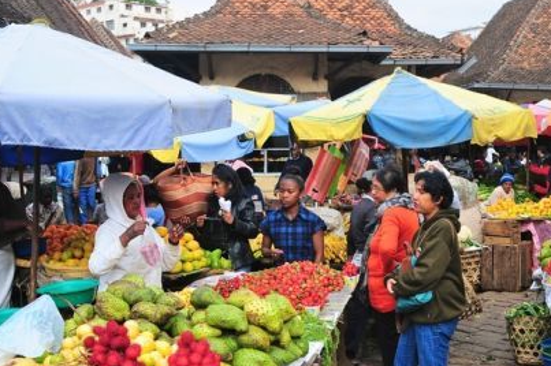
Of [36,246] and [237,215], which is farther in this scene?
[237,215]

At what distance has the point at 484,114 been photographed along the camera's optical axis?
27.0ft

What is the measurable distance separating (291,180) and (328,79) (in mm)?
12722

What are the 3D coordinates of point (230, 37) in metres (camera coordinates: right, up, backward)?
(-1.01, 3.33, -16.84)

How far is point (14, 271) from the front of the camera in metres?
6.76

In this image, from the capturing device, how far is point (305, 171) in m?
12.6

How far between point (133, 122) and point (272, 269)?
87.0 inches

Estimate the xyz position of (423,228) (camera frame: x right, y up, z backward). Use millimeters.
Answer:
(1072, -331, -5112)

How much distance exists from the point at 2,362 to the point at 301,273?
261 centimetres

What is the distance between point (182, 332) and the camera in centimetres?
411

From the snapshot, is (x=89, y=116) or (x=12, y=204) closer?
(x=89, y=116)

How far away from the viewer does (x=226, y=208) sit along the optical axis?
8472 millimetres

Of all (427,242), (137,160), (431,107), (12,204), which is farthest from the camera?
(137,160)

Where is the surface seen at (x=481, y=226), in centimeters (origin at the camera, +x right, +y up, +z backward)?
(333, -69, -1125)

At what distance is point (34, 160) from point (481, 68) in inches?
887

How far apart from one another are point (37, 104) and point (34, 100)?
27mm

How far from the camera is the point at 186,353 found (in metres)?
3.62

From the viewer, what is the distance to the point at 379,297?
5543 mm

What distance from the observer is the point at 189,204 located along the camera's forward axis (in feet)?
25.7

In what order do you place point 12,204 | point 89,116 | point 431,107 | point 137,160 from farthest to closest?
point 137,160 → point 431,107 → point 12,204 → point 89,116

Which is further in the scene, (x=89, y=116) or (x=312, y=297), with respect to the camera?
(x=312, y=297)

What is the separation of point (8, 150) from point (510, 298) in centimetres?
712

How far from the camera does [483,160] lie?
79.0ft
